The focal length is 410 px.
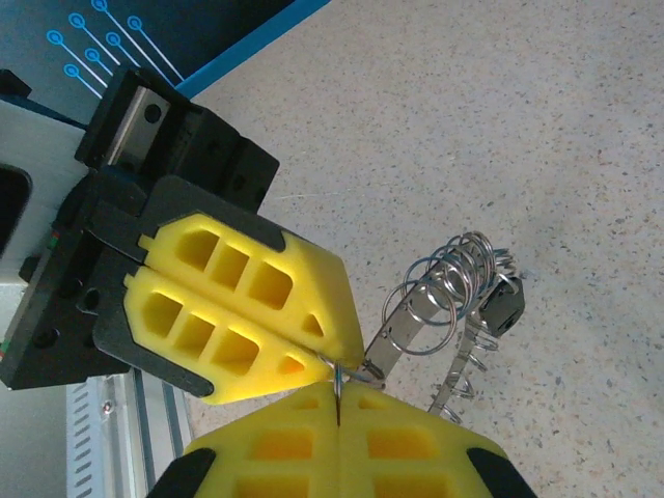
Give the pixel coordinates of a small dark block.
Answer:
(501, 304)

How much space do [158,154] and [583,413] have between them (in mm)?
258

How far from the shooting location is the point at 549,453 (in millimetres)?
230

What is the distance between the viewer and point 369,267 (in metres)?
0.33

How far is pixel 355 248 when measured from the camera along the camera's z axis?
0.34m

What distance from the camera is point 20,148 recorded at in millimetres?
109

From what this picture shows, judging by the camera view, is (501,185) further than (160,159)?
Yes

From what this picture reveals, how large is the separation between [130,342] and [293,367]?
0.04 metres

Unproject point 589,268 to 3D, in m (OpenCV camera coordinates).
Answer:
(0.170, 0.010, 0.267)

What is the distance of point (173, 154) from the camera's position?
0.14 m

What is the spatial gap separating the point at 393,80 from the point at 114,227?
1.235 ft

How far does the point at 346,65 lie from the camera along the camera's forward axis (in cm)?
46.4

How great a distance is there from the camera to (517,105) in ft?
1.14

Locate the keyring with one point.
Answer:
[445, 297]

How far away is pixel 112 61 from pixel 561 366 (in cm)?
64.5

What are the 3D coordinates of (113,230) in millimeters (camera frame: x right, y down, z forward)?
(-61, -6, 112)

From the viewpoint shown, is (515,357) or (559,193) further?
(559,193)

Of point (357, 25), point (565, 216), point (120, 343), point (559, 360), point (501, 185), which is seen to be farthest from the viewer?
point (357, 25)

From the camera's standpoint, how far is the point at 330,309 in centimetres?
10.7
